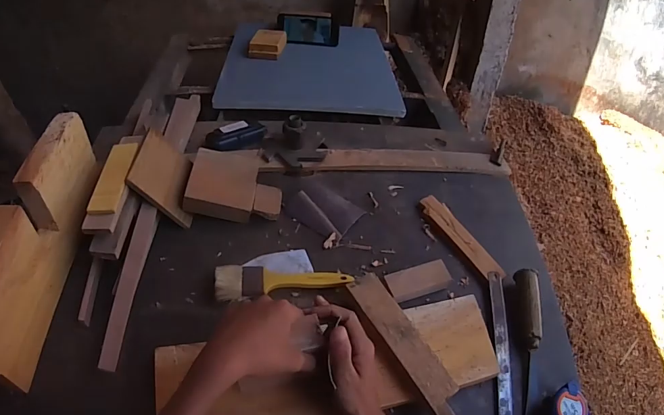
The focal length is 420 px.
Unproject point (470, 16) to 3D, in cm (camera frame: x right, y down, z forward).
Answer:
(49.7, -64.5, 125.7)

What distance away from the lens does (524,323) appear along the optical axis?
1.697 feet

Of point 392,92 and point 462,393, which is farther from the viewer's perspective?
point 392,92

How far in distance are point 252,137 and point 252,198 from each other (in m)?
0.159

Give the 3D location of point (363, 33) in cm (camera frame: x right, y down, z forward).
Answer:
(10.7, -49.1, 111.2)

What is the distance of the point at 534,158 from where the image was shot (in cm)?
164.3

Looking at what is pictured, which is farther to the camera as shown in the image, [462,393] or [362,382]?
[462,393]

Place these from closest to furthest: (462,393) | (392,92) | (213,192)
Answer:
(462,393)
(213,192)
(392,92)

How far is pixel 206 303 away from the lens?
0.499 m

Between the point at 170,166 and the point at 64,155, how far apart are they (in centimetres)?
15.6

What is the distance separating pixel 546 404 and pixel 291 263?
397 millimetres

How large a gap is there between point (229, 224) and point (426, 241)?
0.956ft

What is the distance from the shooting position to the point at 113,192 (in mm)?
488

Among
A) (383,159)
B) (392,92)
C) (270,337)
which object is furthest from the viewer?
(392,92)

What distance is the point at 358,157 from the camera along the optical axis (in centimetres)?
71.1

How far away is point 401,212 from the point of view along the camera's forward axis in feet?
2.123

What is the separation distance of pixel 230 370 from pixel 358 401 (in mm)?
131

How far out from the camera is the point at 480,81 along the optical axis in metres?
1.362

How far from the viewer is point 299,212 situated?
2.017ft

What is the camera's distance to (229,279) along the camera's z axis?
493 millimetres

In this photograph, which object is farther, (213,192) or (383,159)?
(383,159)

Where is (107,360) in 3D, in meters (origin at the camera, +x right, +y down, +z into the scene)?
(-0.248, 0.173, 0.396)

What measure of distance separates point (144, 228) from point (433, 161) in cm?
49.6
